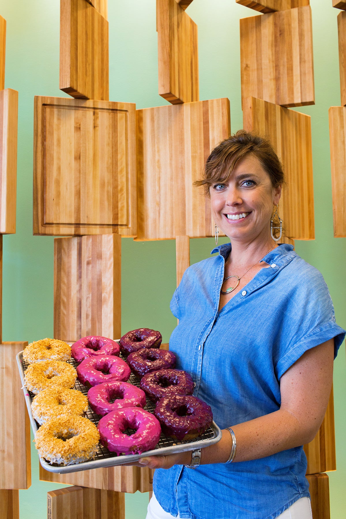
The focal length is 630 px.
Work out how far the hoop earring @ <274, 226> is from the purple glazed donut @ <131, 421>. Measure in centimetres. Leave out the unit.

51.7

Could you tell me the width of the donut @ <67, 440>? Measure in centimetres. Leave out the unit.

10.0

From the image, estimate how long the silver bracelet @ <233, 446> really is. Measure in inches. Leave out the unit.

2.3

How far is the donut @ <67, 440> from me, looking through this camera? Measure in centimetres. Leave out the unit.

97.3

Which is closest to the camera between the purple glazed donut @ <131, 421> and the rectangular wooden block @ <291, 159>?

purple glazed donut

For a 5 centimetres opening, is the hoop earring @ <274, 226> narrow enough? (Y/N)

Y

